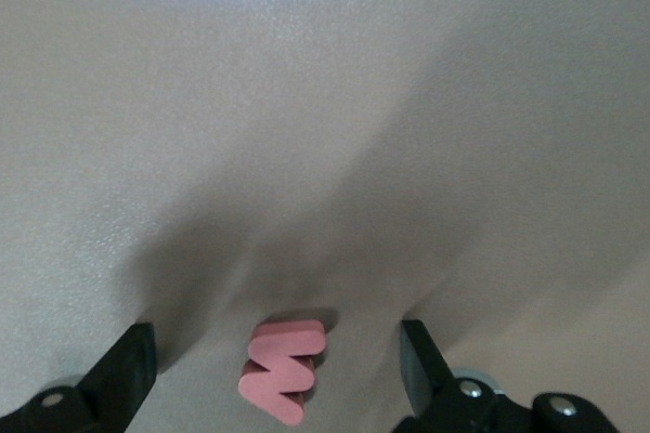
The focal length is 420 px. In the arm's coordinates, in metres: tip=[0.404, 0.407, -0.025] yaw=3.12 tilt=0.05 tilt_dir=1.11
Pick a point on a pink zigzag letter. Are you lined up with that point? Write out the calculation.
Pink zigzag letter: at (273, 374)
Going straight down, the gripper lands at: (277, 327)
Offset right in the image ≈ 0.000 m
Offset up in the image ≈ -0.003 m
Image right, in the arm's axes = (cos(yaw), sin(yaw)) = (cos(3.12), sin(3.12)) = (-1.000, 0.022)
Image up, in the arm's axes = (-sin(yaw), cos(yaw)) = (-0.022, -1.000)
Move = offset right × image right + offset up × image up = 0.000 × (-1.000, 0.022) + (-0.003) × (-0.022, -1.000) = (0.000, 0.003) m
Goal = tip + move = (0.404, 0.407) + (0.000, 0.003) = (0.404, 0.410) m
Length of the move = √(0.000² + 0.003²) = 0.003 m
Lined up (within 0.02 m)? 0.003 < 0.02, so yes
